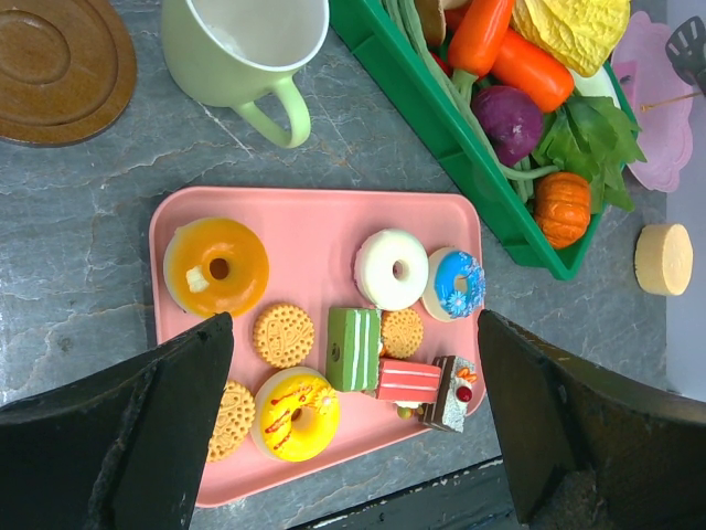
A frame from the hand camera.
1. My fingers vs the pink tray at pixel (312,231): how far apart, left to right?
Maybe 35 mm to the left.
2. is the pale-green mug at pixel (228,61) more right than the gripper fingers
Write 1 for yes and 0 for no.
0
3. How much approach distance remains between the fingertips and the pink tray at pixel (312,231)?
About 165 mm.
